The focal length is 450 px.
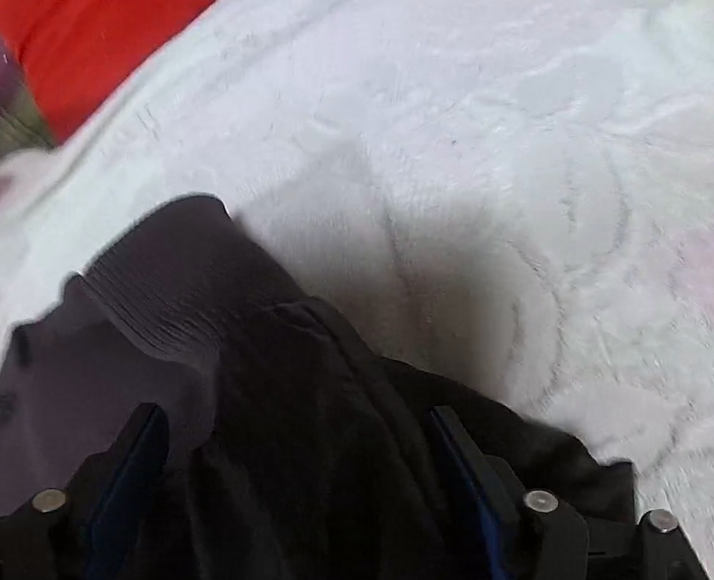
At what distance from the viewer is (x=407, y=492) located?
0.10m

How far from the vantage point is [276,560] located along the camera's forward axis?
0.09 m

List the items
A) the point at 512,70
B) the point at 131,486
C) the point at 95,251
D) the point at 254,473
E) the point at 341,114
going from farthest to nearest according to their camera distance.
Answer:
the point at 95,251 > the point at 341,114 > the point at 512,70 > the point at 254,473 > the point at 131,486

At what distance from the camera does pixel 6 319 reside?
15.01 inches

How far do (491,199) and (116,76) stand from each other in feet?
1.79

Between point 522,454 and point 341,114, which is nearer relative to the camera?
point 522,454

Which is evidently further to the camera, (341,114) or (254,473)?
(341,114)

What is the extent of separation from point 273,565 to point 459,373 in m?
0.08

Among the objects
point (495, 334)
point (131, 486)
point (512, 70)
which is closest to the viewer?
point (131, 486)

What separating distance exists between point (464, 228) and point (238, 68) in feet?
0.77

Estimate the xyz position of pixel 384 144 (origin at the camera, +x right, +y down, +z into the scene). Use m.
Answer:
(0.014, -0.064, 0.194)

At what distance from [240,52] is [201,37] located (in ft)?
0.33

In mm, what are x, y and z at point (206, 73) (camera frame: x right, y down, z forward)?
(-119, -182, 330)

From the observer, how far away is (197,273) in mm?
149

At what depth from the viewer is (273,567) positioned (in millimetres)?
92

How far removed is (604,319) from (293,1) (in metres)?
0.33

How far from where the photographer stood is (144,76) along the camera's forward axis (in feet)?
1.34

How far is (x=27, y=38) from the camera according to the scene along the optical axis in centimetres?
49.4

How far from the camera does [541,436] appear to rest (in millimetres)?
119

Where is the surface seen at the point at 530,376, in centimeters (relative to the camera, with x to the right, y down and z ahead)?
(5.4, 2.6, 13.1)

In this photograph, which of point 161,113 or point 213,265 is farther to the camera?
point 161,113

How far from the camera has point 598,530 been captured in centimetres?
7.1

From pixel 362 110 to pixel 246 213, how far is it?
78 mm
